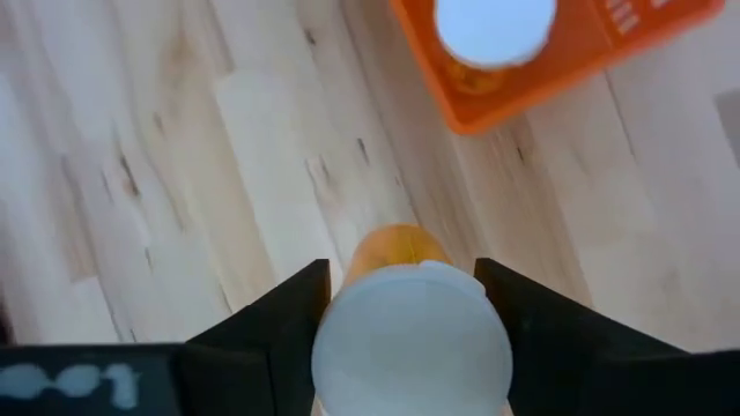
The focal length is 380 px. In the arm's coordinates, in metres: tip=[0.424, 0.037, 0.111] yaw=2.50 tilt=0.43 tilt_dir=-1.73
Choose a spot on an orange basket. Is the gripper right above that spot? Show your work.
Orange basket: pixel (605, 29)
Spot straight below the gripper: (407, 277)
Error right in the picture ≈ 0.094 m
Error up in the picture ≈ 0.119 m
Picture right, in the arm's axes = (cos(yaw), sin(yaw)) = (cos(2.50), sin(2.50)) = (-0.801, 0.598)
Picture up, in the arm's axes = (-sin(yaw), cos(yaw)) = (-0.598, -0.801)
Move = error right × picture right + error up × picture up = 0.094 × (-0.801, 0.598) + 0.119 × (-0.598, -0.801) = (-0.146, -0.039) m
Goal = tip + move = (0.424, 0.037) + (-0.146, -0.039) = (0.278, -0.002) m
Length of the move = √((-0.146)² + (-0.039)²) = 0.151 m
Lined up (within 0.02 m)? 0.151 ≥ 0.02, so no
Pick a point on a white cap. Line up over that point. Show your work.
White cap: pixel (412, 347)
Spot straight below the gripper: (407, 277)
Error right in the picture ≈ 0.005 m
Error up in the picture ≈ -0.011 m
Picture right, in the arm's axes = (cos(yaw), sin(yaw)) = (cos(2.50), sin(2.50)) = (-0.801, 0.598)
Picture up, in the arm's axes = (-sin(yaw), cos(yaw)) = (-0.598, -0.801)
Move = error right × picture right + error up × picture up = 0.005 × (-0.801, 0.598) + (-0.011) × (-0.598, -0.801) = (0.003, 0.012) m
Goal = tip + move = (0.424, 0.037) + (0.003, 0.012) = (0.427, 0.049) m
Length of the move = √(0.003² + 0.012²) = 0.012 m
Lined up before the move (within 0.02 m)? 0.012 < 0.02, so yes
